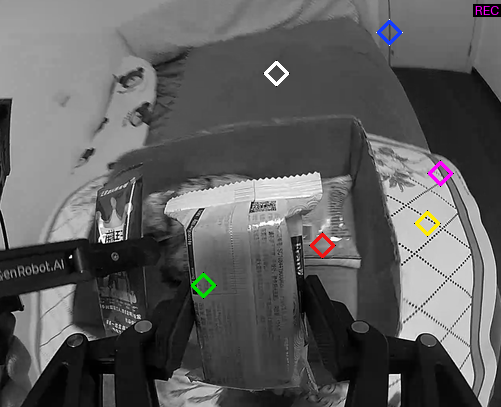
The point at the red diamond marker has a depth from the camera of 0.270 m.
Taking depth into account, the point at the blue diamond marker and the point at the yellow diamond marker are 1.740 m apart.
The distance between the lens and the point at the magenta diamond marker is 0.335 m.
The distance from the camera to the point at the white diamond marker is 1.088 m.
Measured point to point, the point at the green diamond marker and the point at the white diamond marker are 1.217 m apart.
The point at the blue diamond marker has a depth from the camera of 1.195 m.
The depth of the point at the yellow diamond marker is 0.277 m.
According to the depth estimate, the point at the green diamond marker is 0.099 m from the camera.
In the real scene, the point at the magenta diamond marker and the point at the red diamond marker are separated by 0.288 m, point to point.
